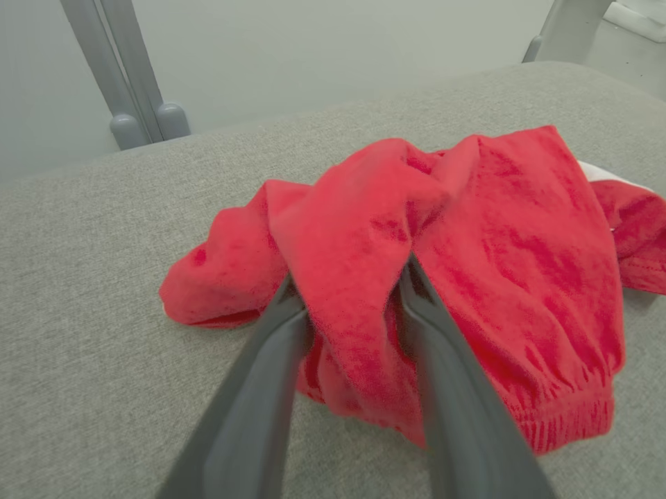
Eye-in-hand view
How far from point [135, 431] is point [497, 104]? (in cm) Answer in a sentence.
Going straight from point [497, 104] to point [135, 431] covers 37.4 cm.
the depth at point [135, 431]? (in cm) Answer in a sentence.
The range from the camera to point [135, 431] is 13.2 cm.
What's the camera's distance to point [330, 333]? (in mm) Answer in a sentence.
Point [330, 333] appears at a camera distance of 80 mm.
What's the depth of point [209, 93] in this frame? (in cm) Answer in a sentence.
The distance between the lens and point [209, 93] is 54.5 cm.
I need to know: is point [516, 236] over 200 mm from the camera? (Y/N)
N.
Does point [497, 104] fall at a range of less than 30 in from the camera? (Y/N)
Y.
